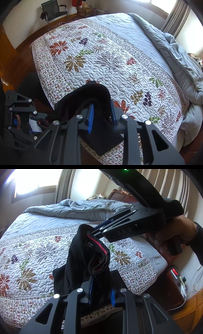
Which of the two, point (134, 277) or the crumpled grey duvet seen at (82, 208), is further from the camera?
crumpled grey duvet seen at (82, 208)
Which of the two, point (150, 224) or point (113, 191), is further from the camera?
point (113, 191)
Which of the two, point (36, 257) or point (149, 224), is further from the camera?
point (36, 257)
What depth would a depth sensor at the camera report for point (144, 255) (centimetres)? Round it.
57
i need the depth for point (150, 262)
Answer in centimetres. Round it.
55
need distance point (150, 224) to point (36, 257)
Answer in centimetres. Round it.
48
